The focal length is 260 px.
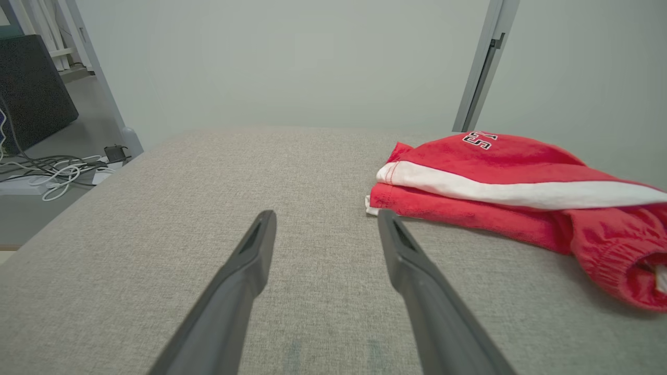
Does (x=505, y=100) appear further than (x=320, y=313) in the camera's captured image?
Yes

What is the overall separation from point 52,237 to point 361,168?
1.053ft

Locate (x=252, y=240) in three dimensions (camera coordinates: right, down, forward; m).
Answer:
(-0.027, 0.015, 0.087)

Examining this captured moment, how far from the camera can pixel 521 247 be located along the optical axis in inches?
8.23

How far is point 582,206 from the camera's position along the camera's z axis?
0.634 ft

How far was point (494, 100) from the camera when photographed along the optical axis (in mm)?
679

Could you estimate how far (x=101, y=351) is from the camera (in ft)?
0.493

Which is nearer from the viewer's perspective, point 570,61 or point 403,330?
point 403,330

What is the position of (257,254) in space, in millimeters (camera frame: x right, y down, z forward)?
(-23, 18, 79)

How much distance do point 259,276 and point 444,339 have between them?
0.178 feet

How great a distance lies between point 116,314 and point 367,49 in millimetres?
664

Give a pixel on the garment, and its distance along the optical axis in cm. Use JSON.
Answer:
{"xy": [500, 187], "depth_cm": 21.6}

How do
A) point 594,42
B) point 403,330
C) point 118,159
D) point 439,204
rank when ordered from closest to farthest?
point 403,330 < point 439,204 < point 594,42 < point 118,159

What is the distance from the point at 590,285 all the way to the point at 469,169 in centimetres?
12.7

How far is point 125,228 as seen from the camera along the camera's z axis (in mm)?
232

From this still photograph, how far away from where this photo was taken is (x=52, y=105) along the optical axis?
116.1 centimetres

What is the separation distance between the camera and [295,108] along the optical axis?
69.7 cm

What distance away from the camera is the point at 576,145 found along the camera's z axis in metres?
0.712
